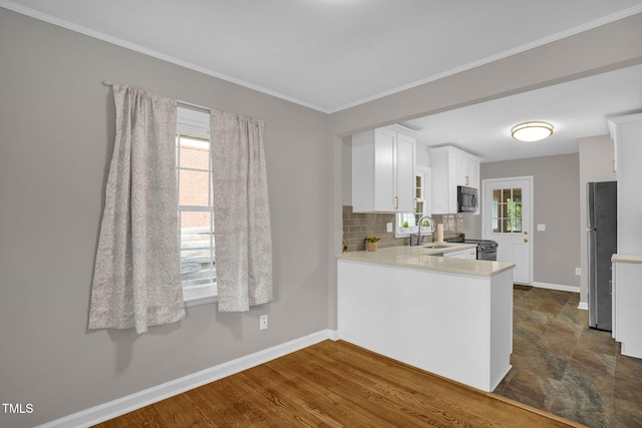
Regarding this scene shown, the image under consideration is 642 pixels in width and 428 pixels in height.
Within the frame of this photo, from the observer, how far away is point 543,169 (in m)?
6.11

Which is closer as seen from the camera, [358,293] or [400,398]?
[400,398]

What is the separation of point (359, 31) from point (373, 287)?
2186 millimetres

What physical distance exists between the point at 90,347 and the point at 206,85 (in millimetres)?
2026

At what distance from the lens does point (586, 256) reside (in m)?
4.66

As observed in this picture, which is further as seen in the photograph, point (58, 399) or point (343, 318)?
point (343, 318)

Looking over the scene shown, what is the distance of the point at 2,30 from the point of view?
1.83m

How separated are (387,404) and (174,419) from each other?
143 centimetres

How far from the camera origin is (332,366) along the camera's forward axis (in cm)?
292

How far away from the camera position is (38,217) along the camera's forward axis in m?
1.94

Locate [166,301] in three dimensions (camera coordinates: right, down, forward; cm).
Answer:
(-109, 61, 234)

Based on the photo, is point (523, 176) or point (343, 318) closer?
point (343, 318)

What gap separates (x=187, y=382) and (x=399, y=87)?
116 inches

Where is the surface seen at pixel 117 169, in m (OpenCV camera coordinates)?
(-1.32, -0.29, 2.15)

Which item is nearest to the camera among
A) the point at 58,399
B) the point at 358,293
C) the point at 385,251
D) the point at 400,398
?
the point at 58,399

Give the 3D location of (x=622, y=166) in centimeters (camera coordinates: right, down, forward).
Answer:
(326, -51, 360)

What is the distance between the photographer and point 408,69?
2.60 meters

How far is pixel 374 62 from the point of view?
250 centimetres

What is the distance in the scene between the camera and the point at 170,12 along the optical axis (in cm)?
191

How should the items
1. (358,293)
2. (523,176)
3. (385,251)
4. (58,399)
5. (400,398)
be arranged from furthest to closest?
1. (523,176)
2. (385,251)
3. (358,293)
4. (400,398)
5. (58,399)

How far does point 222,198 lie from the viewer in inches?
104

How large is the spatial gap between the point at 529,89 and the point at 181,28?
234cm

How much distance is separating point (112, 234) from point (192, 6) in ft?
4.75
